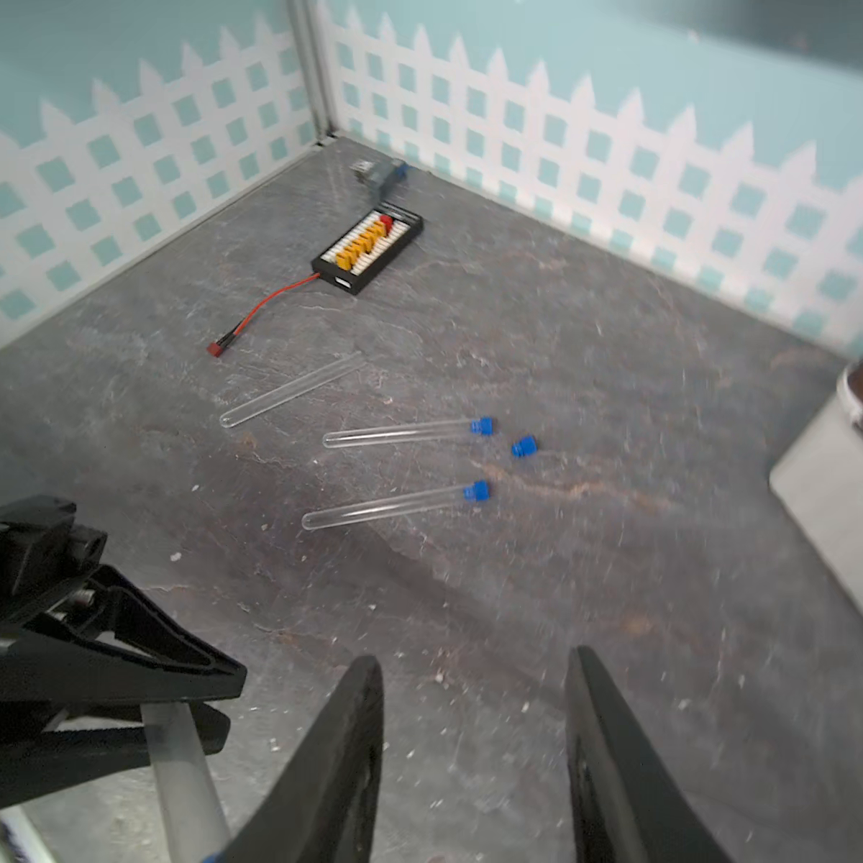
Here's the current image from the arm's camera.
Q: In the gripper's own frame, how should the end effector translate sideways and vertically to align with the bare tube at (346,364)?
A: 132 mm to the left, 93 mm down
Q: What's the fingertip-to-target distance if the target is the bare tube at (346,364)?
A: ~449 mm
